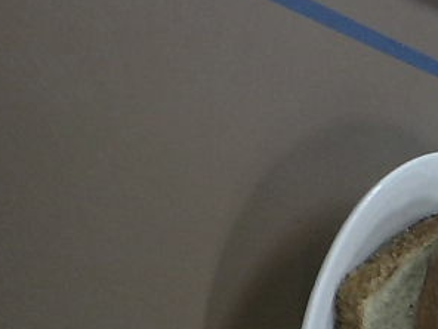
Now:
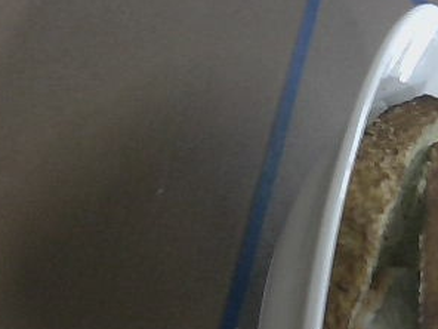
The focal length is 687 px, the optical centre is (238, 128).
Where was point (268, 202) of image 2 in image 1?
out of view
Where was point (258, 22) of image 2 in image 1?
out of view
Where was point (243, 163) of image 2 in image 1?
out of view
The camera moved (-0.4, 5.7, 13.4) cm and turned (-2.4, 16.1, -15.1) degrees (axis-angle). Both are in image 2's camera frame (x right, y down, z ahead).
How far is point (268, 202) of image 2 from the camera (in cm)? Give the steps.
In image 1: out of view, so can't triangulate
Depth by eye ≈ 29.4 cm
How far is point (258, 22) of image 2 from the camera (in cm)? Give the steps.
In image 1: out of view, so can't triangulate
Depth by eye ≈ 27.5 cm
